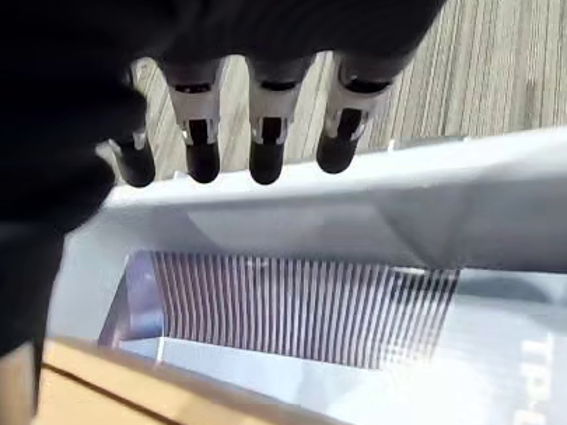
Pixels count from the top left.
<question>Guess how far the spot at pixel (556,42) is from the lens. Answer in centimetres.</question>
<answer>70.2 cm</answer>
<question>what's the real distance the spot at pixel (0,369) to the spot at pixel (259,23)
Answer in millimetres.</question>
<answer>73 mm</answer>
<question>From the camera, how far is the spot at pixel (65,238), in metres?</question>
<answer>0.067 m</answer>
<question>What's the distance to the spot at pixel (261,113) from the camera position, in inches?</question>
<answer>6.2 in</answer>
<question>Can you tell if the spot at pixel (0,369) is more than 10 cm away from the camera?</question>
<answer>Nope</answer>
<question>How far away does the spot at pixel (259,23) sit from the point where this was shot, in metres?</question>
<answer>0.083 m</answer>
